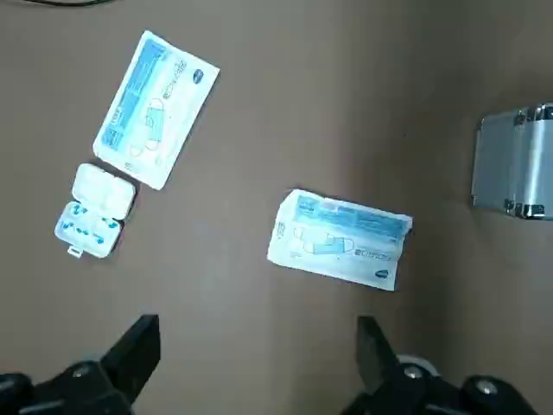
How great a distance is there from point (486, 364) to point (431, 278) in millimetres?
210

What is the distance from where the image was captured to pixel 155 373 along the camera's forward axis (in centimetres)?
67.9

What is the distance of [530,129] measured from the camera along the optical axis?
1.495 ft

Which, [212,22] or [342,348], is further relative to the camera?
[342,348]

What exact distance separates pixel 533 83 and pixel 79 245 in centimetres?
87.5

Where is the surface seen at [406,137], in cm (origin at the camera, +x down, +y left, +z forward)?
(-13.3, -23.0, 59.8)

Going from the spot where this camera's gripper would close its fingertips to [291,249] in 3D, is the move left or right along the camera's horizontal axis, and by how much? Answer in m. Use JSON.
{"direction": "right", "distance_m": 0.034}

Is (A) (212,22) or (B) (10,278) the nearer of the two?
(A) (212,22)

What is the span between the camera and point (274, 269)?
0.64 m

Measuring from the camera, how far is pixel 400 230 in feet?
2.01

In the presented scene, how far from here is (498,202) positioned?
0.52 metres

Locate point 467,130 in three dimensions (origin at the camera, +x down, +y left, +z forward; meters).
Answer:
(-0.146, -0.337, 0.593)

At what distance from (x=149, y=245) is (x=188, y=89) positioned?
29.9 cm

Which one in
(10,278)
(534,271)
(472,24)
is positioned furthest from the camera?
(10,278)

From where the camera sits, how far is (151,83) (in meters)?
0.59

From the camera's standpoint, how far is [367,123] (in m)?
0.60

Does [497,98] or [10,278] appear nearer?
[497,98]

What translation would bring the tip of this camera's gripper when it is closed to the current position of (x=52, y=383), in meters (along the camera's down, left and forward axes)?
(-0.003, 0.055, -0.063)

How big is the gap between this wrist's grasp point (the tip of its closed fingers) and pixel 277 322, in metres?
0.53

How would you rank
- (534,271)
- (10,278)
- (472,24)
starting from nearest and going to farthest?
(472,24) → (534,271) → (10,278)

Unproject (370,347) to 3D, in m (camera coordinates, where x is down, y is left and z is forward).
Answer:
(0.047, -0.032, 0.116)

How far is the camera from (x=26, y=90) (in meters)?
0.61

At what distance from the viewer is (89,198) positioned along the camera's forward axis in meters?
0.62

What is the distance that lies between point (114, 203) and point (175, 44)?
1.016 feet

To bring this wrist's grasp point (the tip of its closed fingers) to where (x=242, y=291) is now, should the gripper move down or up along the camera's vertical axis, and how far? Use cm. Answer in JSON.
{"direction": "down", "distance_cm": 10.3}

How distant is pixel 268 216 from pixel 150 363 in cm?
50.1

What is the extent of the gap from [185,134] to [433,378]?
0.59 meters
